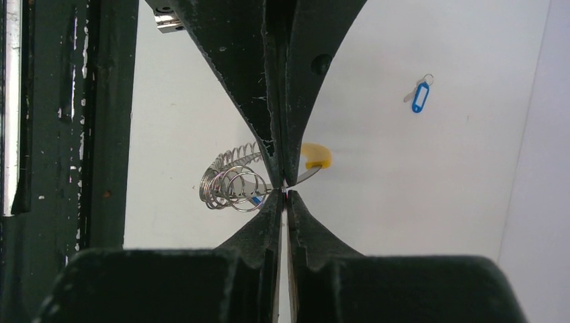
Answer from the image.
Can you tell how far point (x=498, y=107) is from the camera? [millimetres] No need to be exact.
Roughly 536 millimeters.
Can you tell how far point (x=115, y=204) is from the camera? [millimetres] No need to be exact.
Roughly 309 millimeters.
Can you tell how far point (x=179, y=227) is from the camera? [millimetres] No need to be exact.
Roughly 333 millimeters.
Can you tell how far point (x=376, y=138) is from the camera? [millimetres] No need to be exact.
Roughly 431 millimeters.
